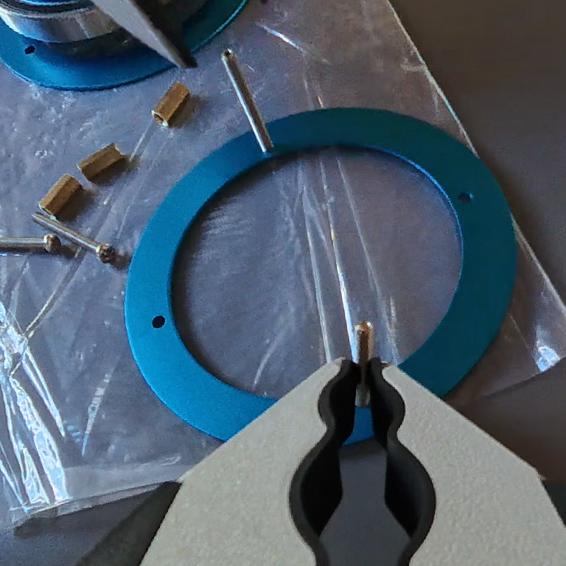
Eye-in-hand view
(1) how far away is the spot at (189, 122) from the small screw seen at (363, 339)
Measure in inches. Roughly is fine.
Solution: ~5 inches
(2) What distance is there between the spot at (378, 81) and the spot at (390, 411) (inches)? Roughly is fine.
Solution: It's about 6 inches.
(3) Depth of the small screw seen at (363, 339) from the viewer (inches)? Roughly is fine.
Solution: Approximately 5 inches.
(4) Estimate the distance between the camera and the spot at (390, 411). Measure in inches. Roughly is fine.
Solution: Depth: 5 inches.
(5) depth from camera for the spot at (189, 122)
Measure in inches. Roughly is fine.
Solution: 9 inches.
